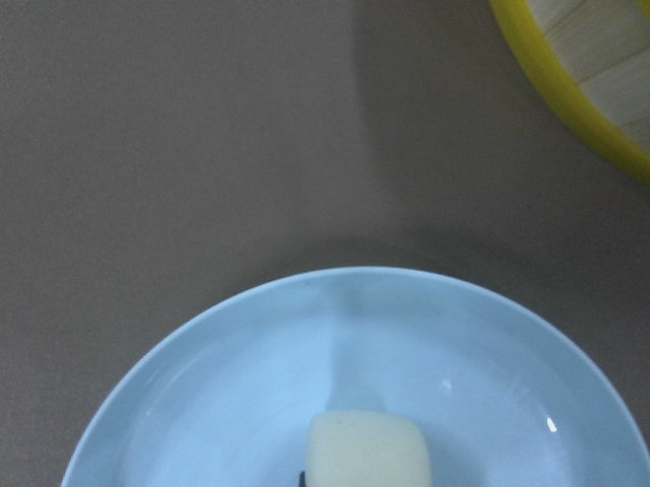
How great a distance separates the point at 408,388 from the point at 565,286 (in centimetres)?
6.4

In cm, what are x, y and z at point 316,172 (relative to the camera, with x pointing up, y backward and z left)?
(2.4, -15.6, 0.3)

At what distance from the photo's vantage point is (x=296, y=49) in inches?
6.08

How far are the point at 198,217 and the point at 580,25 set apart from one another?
12.4 centimetres

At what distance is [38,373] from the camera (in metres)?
0.156

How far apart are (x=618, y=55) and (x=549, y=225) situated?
0.191 ft

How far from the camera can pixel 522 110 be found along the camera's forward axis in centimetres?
15.8

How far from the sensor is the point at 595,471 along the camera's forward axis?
5.90 inches

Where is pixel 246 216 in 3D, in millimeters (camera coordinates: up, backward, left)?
(10, -156, 26)

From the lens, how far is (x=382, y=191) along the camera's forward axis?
0.517 feet

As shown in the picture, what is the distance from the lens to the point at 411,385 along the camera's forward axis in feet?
0.514

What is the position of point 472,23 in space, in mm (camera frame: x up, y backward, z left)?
(74, -156, -49)

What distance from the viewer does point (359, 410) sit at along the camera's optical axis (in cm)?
15.7

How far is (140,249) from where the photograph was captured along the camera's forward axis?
0.155 metres

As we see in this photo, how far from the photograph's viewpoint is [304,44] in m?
0.154

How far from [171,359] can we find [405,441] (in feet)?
0.241

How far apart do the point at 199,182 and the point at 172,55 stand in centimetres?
4.2

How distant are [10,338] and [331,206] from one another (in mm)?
115
